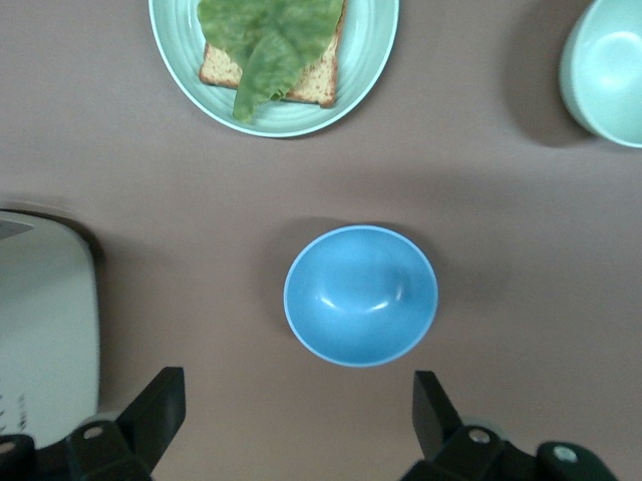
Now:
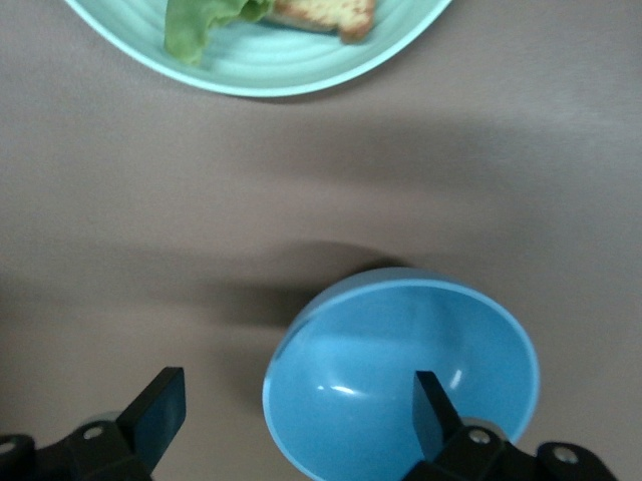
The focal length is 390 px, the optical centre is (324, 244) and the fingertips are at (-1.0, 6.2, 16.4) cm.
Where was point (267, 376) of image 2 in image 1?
[286, 283]
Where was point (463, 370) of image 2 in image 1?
[401, 291]
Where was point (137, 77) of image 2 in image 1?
[215, 129]
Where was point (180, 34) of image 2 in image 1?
[241, 109]
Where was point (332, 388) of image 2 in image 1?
[324, 300]
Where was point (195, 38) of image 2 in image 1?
[248, 110]
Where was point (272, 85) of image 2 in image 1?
[285, 131]
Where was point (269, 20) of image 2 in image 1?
[284, 99]
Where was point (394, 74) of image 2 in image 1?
[352, 121]
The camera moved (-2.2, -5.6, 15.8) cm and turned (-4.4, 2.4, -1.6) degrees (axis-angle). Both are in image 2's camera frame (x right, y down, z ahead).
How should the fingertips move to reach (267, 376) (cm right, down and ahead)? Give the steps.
Same point in image 1: (286, 283)
Lens distortion: small
Corrected for the turn = (286, 283) rotated by (4.4, -2.4, 1.6) degrees = (269, 252)
Shift in y = 252 - 376 = -124 px
Pixels from centre = 252 - 244 = 8 px
Depth = (focal length · move down - pixels from centre · move ahead) / shift = (390 · (-5.6) - 8 · 15.8) / (-124) = (-2184 - 126.4) / (-124) = -2310.4 / (-124) = 18.6 cm
Right of the camera = (x - centre x) · depth / focal length = (267 - 324) · 18.6 / 390 = -2.7 cm
Down from the camera = (y - centre y) · depth / focal length = (376 - 244) · 18.6 / 390 = 6.3 cm
Offset = (right, down, depth) - fingertips = (-2.7, 6.3, 18.6) - (-1.0, 6.2, 16.4) = (-1.7, 0.1, 2.2) cm
Between the fingers? no
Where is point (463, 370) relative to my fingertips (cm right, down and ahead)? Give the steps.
Same point in image 1: (401, 291)
Lens distortion: small
Corrected for the turn = (401, 291) rotated by (4.4, -2.4, 1.6) degrees = (383, 262)
Shift in y = 262 - 370 = -108 px
Pixels from centre = 262 - 244 = 18 px
Depth = (focal length · move down - pixels from centre · move ahead) / shift = (390 · (-5.6) - 18 · 15.8) / (-108) = (-2184 - 284.4) / (-108) = -2468.4 / (-108) = 22.9 cm
Right of the camera = (x - centre x) · depth / focal length = (463 - 324) · 22.9 / 390 = 8.2 cm
Down from the camera = (y - centre y) · depth / focal length = (370 - 244) · 22.9 / 390 = 7.4 cm
Offset = (right, down, depth) - fingertips = (8.2, 7.4, 22.9) - (-1.0, 6.2, 16.4) = (9.2, 1.2, 6.5) cm
Between the fingers? no
